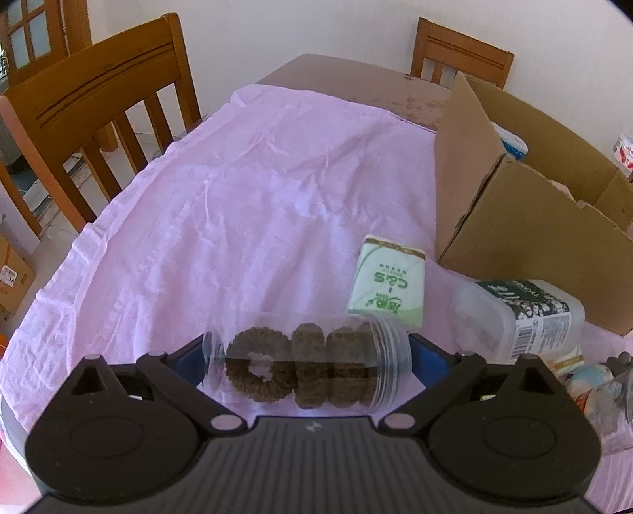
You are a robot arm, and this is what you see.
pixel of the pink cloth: 237,218
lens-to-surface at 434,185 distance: 27.4 centimeters
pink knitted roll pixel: pink knitted roll not visible
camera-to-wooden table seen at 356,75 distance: 46.8 centimeters
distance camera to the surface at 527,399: 5.7 centimeters
